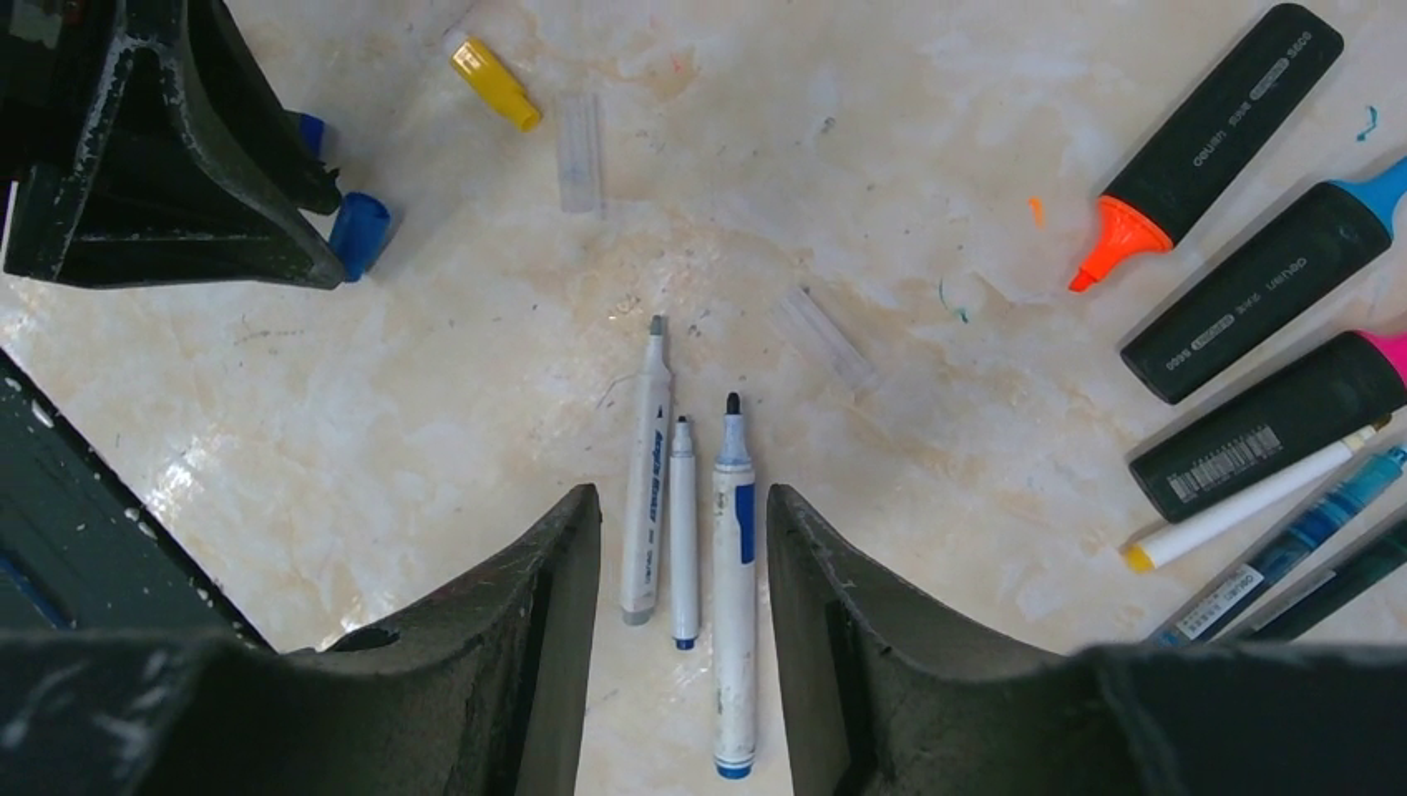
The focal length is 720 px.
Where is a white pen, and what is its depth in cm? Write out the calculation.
Location: (652, 423)
Edges: (635, 624), (658, 315)
Apparent size = √((658 - 635)² + (624 - 315)²) = 310 px
Real size ≈ 11.1 cm
Depth = focal length · real size / apparent size = 720 · 11.1 / 310 = 25.8 cm
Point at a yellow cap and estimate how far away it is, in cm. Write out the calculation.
Location: (477, 65)
Edges: (460, 45), (533, 127)
Apparent size = √((533 - 460)² + (127 - 45)²) = 110 px
Real size ≈ 3.7 cm
Depth = focal length · real size / apparent size = 720 · 3.7 / 110 = 24.2 cm
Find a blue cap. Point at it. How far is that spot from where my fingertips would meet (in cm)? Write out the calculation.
Where the fingertips would meet: at (684, 502), depth ≈ 14.9 cm
Blue cap: at (364, 216), depth ≈ 25.5 cm
Ahead = object depth - fingertip depth = 25.5 - 14.9 = 10.6 cm
Right of the fingertips ≈ -11.7 cm
Down from the fingertips ≈ -8.7 cm
Straight-line distance = √(ahead² + right² + down²) = √(10.6² + (-11.7)² + (-8.7)²) = 18.0 cm
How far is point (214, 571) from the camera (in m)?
0.299
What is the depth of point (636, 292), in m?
0.259
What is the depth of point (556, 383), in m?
0.267
